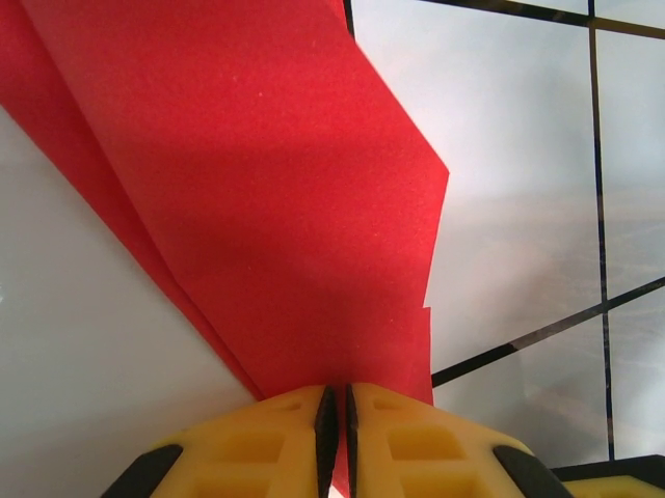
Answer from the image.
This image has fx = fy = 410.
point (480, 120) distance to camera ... 11.5 centimetres
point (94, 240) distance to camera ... 7.1 centimetres
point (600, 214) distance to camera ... 14.7 centimetres
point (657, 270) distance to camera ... 16.9 centimetres
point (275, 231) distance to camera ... 8.4 centimetres
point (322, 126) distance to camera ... 8.7 centimetres
